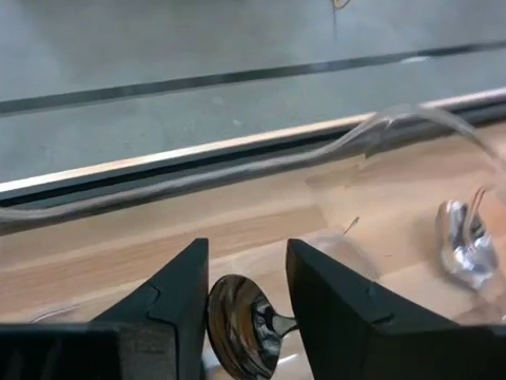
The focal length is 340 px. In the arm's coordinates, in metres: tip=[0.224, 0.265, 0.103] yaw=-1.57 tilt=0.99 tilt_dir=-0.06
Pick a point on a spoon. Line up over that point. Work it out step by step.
Spoon: at (240, 329)
Spot straight below the gripper: (218, 338)
Error right in the image: about -0.003 m
Error up in the image: about -0.022 m (as if seen from straight overhead; perspective puts the point's pixel above the landing spot)
Image right, in the arm's axes = (cos(yaw), sin(yaw)) = (cos(-1.57), sin(-1.57)) = (0.001, -1.000)
Image up, in the arm's axes = (-sin(yaw), cos(yaw)) = (1.000, 0.001)
Move = error right * image right + error up * image up = -0.003 * (0.001, -1.000) + (-0.022) * (1.000, 0.001) = (-0.022, 0.003) m
New position = tip + move = (0.224, 0.265) + (-0.022, 0.003) = (0.202, 0.268) m
Length of the move = sqrt((-0.022)^2 + 0.003^2) = 0.022 m
Already lined up (within 0.02 m)? 0.022 >= 0.02, so no
